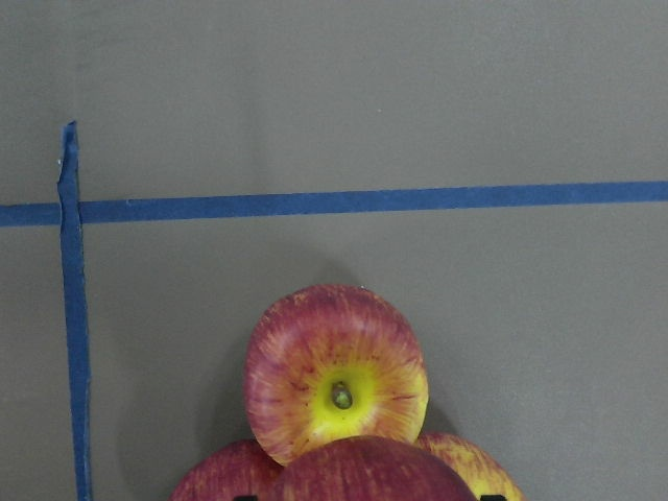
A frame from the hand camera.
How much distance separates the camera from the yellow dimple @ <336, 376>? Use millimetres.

159 millimetres

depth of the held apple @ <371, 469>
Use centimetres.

12.3 centimetres

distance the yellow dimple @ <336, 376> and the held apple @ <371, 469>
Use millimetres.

39 millimetres

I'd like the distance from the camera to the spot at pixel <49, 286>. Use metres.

0.209 metres

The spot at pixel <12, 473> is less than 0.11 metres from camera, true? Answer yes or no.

no

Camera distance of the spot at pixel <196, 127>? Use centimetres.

21.1 centimetres

